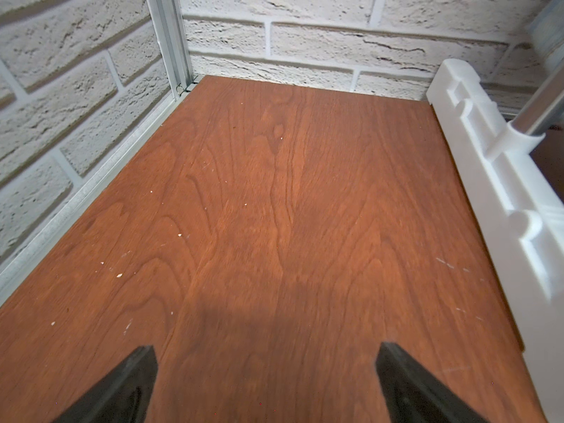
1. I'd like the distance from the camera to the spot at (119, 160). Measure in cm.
29.3 centimeters
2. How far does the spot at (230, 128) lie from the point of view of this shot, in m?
0.306 meters
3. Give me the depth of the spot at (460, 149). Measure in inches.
10.3 inches
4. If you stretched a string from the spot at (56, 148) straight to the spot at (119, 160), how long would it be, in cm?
6.5 centimeters
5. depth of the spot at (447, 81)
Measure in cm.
31.6 centimeters
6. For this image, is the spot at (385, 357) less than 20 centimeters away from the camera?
yes
